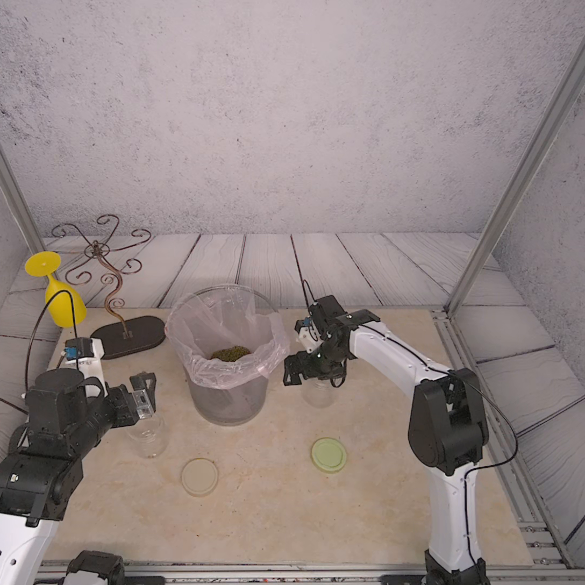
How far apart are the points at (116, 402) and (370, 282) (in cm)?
88.1
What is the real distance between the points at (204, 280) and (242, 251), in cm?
14.5
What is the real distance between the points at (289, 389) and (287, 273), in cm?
34.8
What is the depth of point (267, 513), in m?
0.850
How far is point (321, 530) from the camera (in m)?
0.828
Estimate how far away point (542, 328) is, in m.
0.910
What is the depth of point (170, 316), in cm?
85.7
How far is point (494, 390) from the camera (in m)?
1.086
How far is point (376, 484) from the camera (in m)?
0.890
